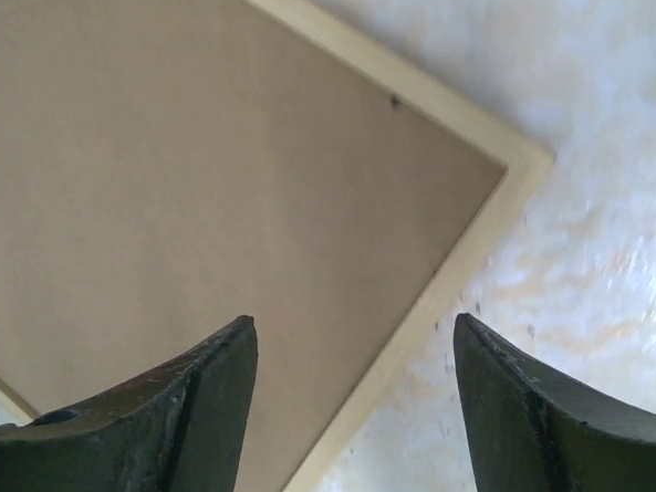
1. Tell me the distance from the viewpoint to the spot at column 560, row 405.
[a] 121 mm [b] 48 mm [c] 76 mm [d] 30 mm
[c] 76 mm
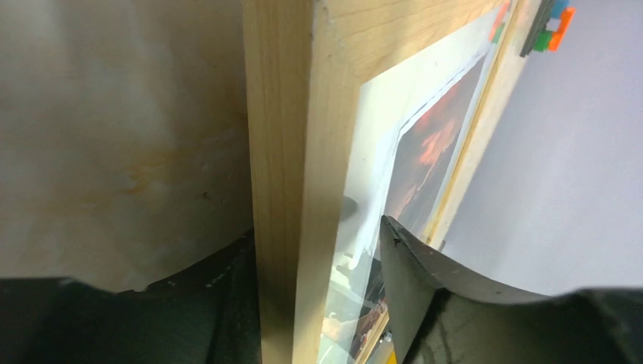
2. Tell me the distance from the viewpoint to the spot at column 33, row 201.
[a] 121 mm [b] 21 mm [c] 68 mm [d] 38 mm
[c] 68 mm
